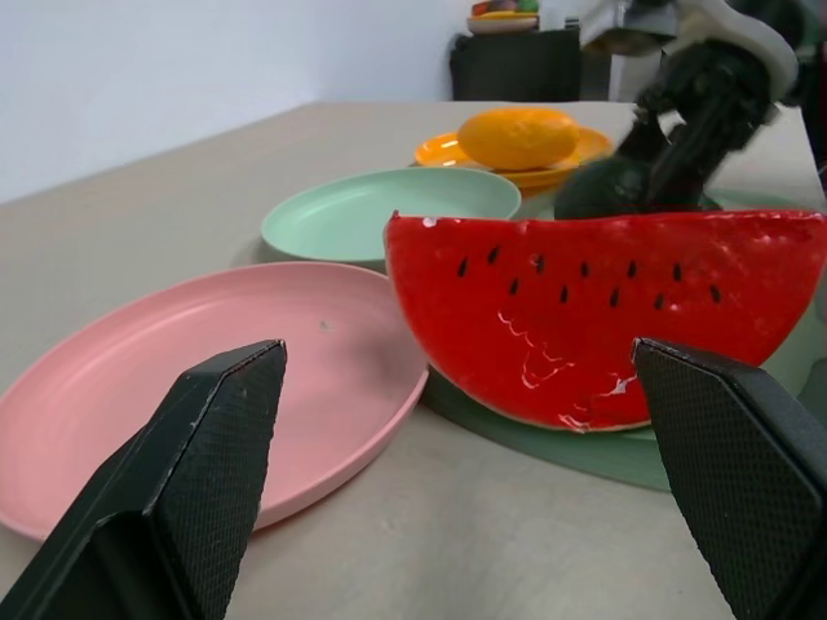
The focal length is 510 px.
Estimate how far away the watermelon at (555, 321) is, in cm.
18.2
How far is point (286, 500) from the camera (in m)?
0.170
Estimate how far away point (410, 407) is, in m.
0.202
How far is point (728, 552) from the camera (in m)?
0.071
